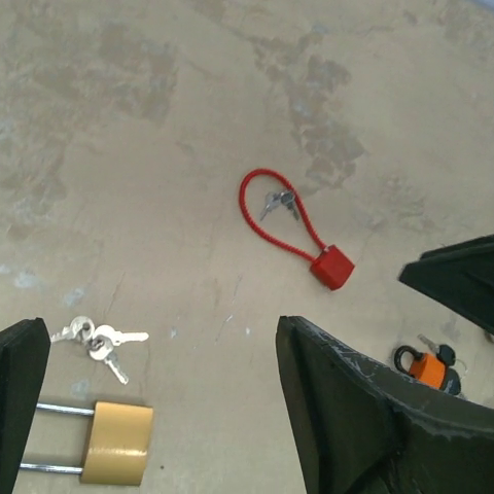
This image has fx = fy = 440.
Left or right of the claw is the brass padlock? left
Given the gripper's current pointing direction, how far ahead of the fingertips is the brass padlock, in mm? about 20 millimeters
